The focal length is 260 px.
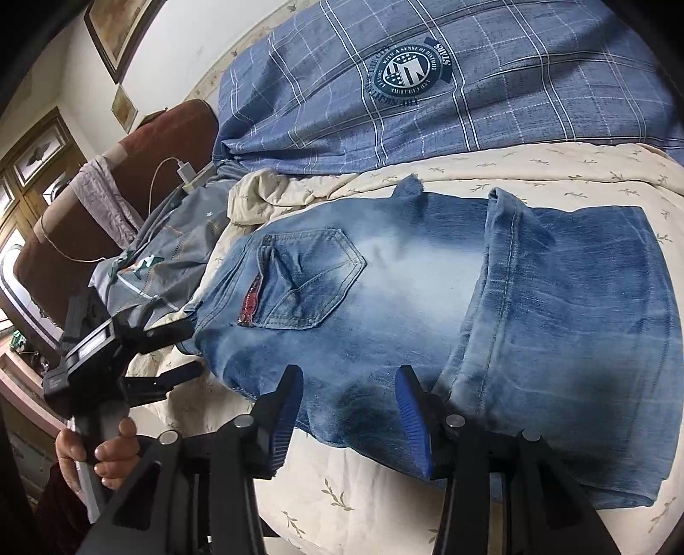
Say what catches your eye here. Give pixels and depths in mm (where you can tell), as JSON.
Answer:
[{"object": "brown headboard", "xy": [60, 245]}, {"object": "cream leaf-print quilt", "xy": [368, 490], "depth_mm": 124}, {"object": "blue plaid pillow", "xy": [428, 85], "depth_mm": 296}, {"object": "grey patterned cloth", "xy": [170, 264], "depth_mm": 404}]

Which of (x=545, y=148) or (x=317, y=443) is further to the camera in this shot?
(x=545, y=148)

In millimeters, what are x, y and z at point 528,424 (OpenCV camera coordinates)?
(90, 61, 96)

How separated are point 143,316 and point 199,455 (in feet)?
1.359

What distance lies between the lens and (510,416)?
0.340 ft

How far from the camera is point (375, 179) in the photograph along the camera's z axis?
0.372 m

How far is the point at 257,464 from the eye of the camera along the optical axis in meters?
0.063

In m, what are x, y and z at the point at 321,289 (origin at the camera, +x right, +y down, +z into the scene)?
(-0.020, -0.010, 0.213)

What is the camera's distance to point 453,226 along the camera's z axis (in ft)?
0.659

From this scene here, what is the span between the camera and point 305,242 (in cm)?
25.2

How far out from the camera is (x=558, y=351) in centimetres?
10.8

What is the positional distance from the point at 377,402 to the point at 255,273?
0.584 feet

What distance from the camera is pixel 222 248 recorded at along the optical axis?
434 mm

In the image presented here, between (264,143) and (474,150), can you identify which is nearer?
(474,150)

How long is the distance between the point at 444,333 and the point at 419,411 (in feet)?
0.255

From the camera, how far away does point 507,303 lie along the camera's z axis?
13.7 centimetres

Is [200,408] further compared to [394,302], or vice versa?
[200,408]

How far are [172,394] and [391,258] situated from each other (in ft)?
0.969
